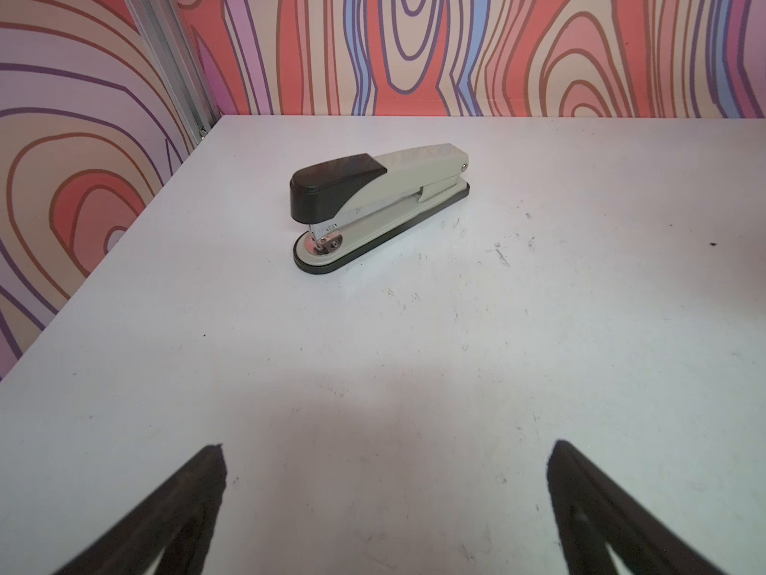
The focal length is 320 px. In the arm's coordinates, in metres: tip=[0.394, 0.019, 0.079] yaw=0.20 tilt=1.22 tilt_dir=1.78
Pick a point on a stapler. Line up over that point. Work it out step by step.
Stapler: at (362, 196)
Spot straight below the gripper: (381, 514)
Gap right in the picture ≈ -0.010 m
Gap up in the picture ≈ 0.159 m
Picture right, in the arm's axes = (cos(yaw), sin(yaw)) = (cos(0.20), sin(0.20)) = (0.980, 0.199)
Picture up, in the arm's axes = (-sin(yaw), cos(yaw)) = (-0.199, 0.980)
Move = gap right * picture right + gap up * picture up = -0.010 * (0.980, 0.199) + 0.159 * (-0.199, 0.980) = (-0.041, 0.154) m
New position = tip + move = (0.394, 0.019) + (-0.041, 0.154) = (0.353, 0.173) m
Length of the move = sqrt((-0.041)^2 + 0.154^2) = 0.159 m
Lined up already (within 0.02 m)? 0.159 >= 0.02, so no
